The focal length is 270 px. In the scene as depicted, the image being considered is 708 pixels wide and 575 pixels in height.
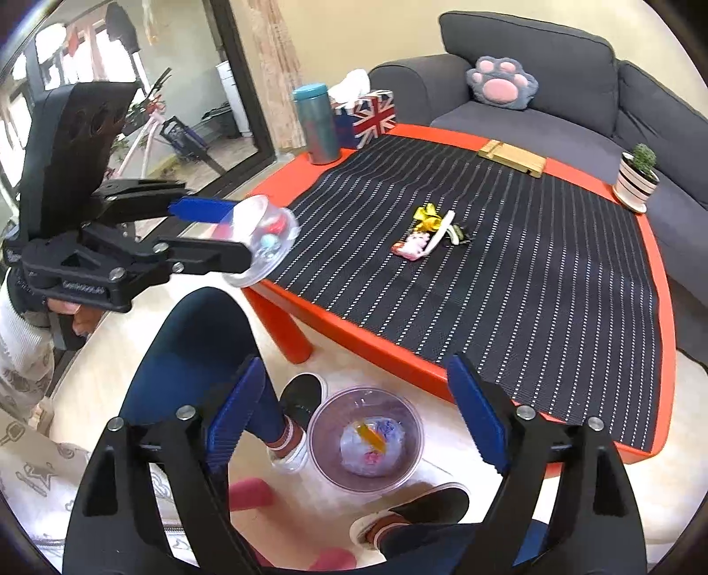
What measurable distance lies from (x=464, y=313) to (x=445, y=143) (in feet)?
1.343

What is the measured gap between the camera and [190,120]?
82.22 inches

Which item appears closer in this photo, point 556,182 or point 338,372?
point 556,182

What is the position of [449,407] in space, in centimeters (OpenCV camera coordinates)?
(24.5, 30.9, 61.9)

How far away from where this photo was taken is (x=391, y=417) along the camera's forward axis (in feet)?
1.924

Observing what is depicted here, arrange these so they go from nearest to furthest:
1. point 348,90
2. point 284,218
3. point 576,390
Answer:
point 284,218 → point 576,390 → point 348,90

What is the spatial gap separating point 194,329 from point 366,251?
231 mm

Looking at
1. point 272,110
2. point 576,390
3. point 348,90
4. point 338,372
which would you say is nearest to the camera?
point 576,390

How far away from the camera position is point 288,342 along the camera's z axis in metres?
0.681

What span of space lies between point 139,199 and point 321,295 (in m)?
0.203

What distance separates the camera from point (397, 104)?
0.699m

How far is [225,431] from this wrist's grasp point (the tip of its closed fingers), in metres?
0.073

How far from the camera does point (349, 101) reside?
0.472 meters

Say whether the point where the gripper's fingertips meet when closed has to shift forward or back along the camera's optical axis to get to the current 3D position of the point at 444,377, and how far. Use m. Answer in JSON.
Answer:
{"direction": "forward", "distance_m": 0.086}

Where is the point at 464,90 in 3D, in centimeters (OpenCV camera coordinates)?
(43.1, -76.5, 79.1)

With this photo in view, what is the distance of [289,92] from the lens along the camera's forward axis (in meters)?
1.177

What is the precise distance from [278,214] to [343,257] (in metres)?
0.177

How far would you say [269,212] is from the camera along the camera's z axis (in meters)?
0.143

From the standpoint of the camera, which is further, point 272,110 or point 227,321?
point 272,110

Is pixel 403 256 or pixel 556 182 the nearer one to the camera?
pixel 403 256

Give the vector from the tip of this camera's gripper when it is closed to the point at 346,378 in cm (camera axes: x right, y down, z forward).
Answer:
(-2.0, 21.3, 58.5)

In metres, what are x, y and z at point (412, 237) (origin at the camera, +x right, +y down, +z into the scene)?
(0.067, -0.056, 0.304)

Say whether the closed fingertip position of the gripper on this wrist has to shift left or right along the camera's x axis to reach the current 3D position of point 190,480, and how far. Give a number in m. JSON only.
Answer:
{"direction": "left", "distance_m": 0.041}

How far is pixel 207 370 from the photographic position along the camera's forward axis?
27.2cm

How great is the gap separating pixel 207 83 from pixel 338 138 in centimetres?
277.1

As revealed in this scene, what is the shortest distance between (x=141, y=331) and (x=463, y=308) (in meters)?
1.311

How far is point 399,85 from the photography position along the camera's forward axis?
643 millimetres
